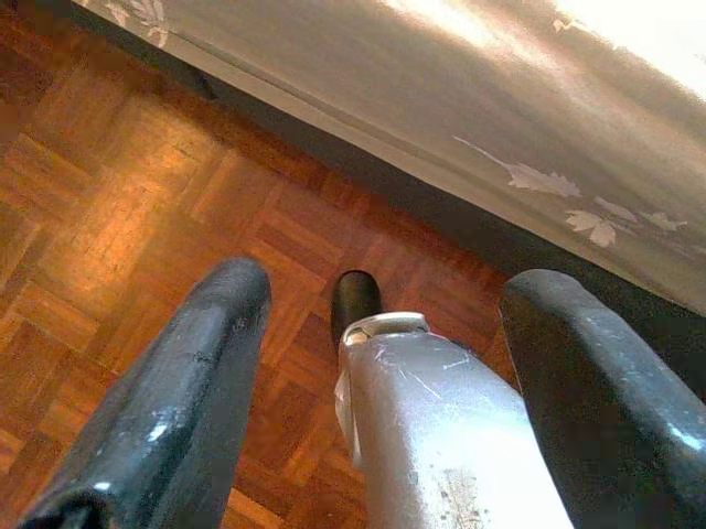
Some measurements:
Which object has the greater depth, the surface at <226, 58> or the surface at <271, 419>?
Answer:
The surface at <271, 419>.
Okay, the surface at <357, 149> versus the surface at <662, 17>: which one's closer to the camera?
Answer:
The surface at <662, 17>.
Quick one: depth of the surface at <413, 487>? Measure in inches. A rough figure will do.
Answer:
5 in.
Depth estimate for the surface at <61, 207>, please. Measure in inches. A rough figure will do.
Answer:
26 in.
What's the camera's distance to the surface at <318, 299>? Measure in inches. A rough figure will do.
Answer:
26 in.
